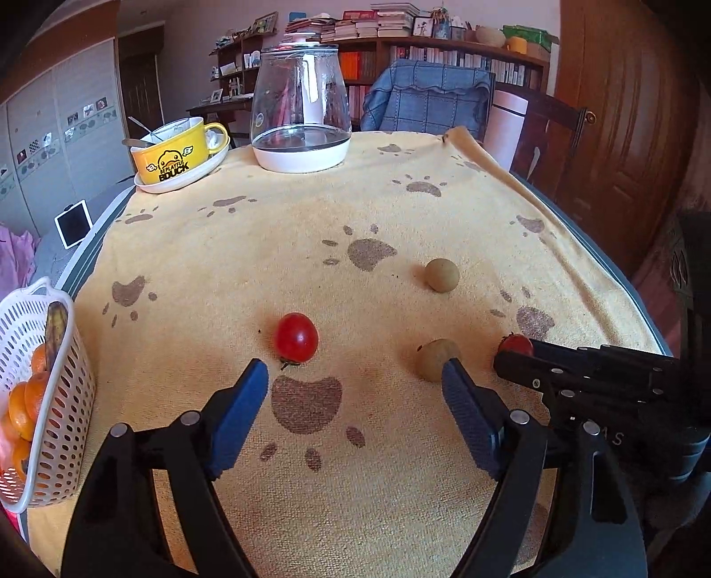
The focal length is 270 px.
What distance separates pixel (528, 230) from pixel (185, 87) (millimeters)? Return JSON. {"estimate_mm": 4300}
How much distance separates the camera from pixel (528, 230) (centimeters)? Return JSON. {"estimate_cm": 28.8}
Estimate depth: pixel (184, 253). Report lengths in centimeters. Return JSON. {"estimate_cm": 23.0}
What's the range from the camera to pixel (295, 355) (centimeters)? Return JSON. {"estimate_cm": 15.4}
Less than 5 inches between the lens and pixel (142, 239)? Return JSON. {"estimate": false}
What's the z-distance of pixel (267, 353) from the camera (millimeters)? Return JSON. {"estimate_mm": 170}
